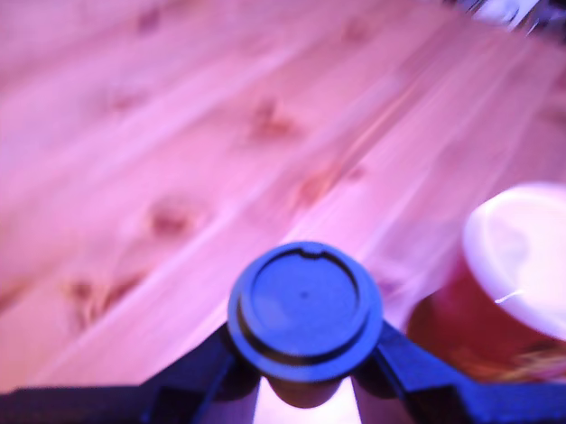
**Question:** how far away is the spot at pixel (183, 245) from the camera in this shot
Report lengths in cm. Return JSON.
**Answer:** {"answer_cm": 27.6}

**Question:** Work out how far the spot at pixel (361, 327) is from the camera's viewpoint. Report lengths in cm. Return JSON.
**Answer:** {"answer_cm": 8.6}

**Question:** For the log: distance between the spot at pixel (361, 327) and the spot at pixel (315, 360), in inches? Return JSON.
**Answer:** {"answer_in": 0.5}

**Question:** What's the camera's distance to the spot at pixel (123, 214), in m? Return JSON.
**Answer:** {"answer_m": 0.290}

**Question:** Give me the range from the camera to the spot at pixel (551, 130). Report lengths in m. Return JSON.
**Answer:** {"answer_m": 0.380}

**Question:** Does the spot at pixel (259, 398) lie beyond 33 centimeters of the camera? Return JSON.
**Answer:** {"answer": false}

